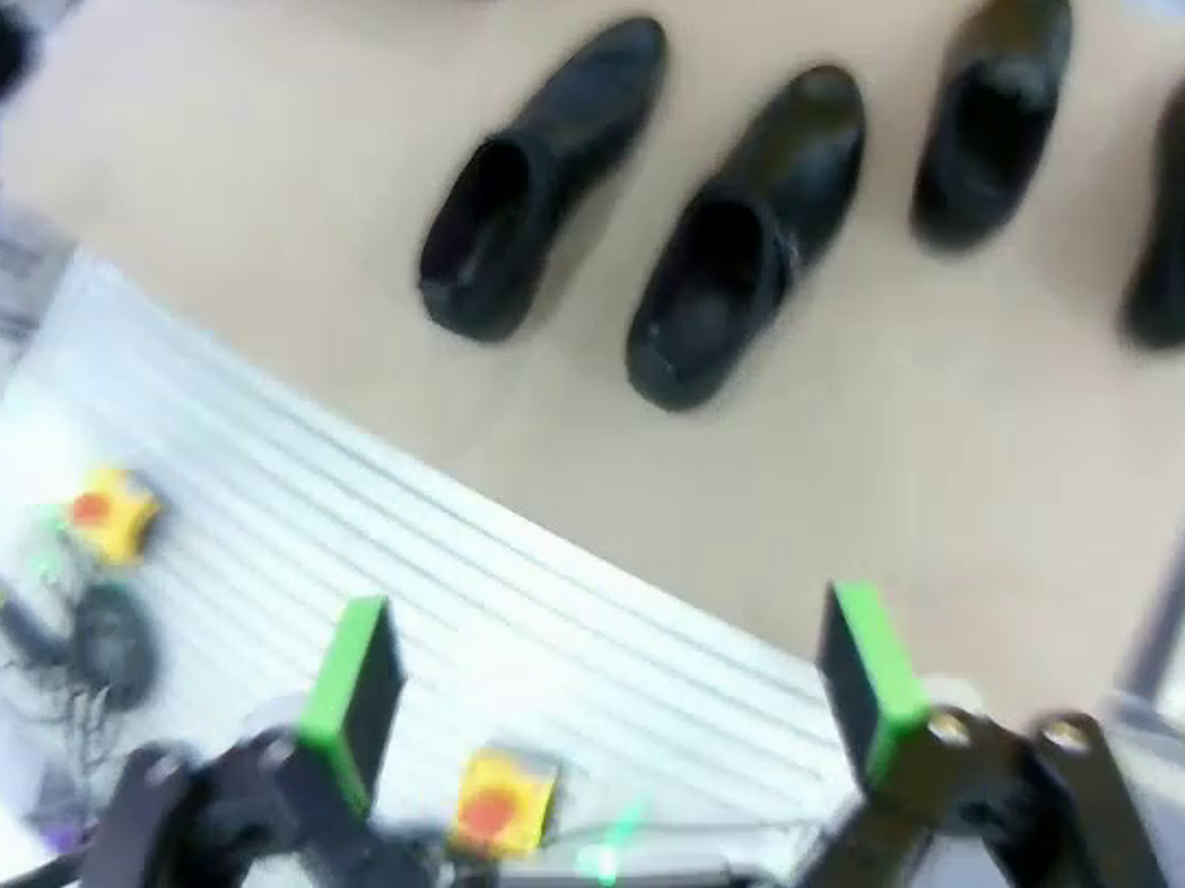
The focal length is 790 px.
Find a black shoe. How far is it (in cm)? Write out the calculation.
Location: (764, 217)
Endpoints: (694, 194), (800, 276)
Size in pixels = √((800 − 694)² + (276 − 194)²) = 134 px
Actual size ≈ 8.1 cm
Depth = focal length × actual size ÷ size in pixels = 790 × 8.1 ÷ 134 = 47.8 cm
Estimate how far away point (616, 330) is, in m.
0.55
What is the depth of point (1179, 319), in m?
0.41
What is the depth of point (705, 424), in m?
0.53
